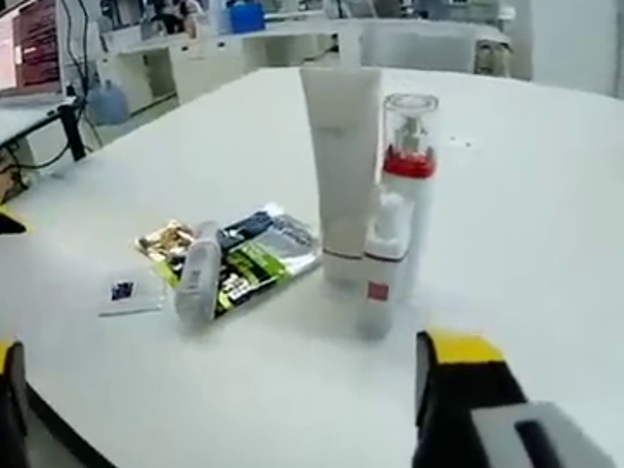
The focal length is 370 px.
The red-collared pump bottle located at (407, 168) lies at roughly 24 cm from the camera.
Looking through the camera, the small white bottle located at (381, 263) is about 24 cm away.
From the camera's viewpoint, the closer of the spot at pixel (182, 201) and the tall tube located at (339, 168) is the tall tube located at (339, 168).
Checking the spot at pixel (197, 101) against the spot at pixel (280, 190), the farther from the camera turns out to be the spot at pixel (197, 101).
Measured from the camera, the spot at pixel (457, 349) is 9 cm away.
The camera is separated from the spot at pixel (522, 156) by 52 cm.
